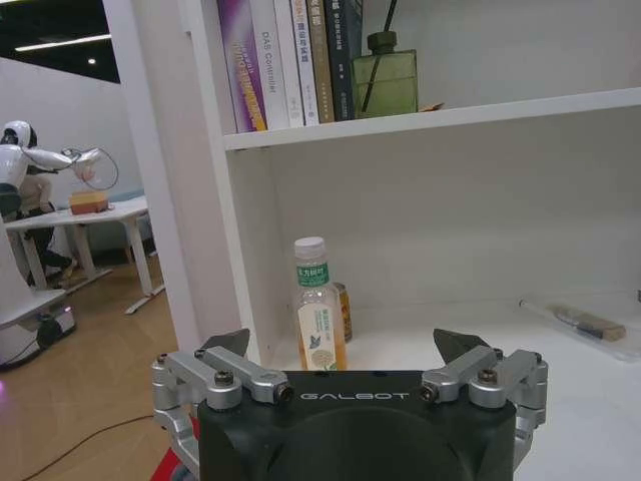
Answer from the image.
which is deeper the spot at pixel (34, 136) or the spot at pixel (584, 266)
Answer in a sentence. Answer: Of the two, the spot at pixel (34, 136) and the spot at pixel (584, 266), the farther is the spot at pixel (34, 136).
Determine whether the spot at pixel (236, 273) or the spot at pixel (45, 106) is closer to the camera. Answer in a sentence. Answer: Of the spot at pixel (236, 273) and the spot at pixel (45, 106), the shallower in depth is the spot at pixel (236, 273).
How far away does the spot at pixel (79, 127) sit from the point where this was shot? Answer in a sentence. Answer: The estimated depth of the spot at pixel (79, 127) from the camera is 13.3 feet.
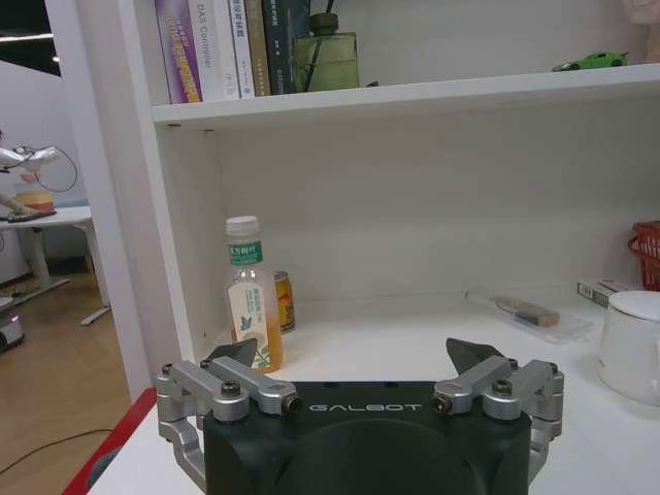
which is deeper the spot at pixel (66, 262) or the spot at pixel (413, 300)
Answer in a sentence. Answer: Of the two, the spot at pixel (66, 262) and the spot at pixel (413, 300), the farther is the spot at pixel (66, 262).
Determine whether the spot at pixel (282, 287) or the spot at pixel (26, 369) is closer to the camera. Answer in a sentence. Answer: Of the spot at pixel (282, 287) and the spot at pixel (26, 369), the shallower in depth is the spot at pixel (282, 287).
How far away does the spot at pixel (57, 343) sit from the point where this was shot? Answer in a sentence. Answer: The estimated depth of the spot at pixel (57, 343) from the camera is 8.1 feet.
